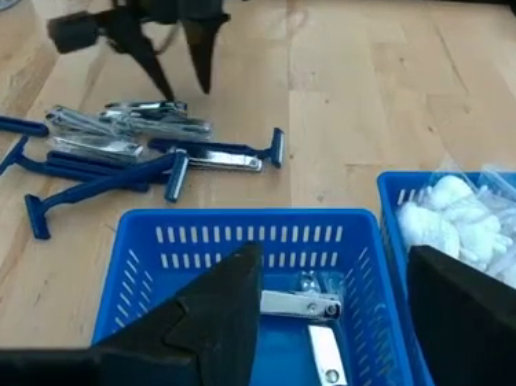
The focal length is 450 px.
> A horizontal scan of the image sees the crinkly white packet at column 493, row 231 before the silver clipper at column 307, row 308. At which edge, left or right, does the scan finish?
Left
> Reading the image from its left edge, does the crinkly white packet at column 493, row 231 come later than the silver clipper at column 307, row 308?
Yes
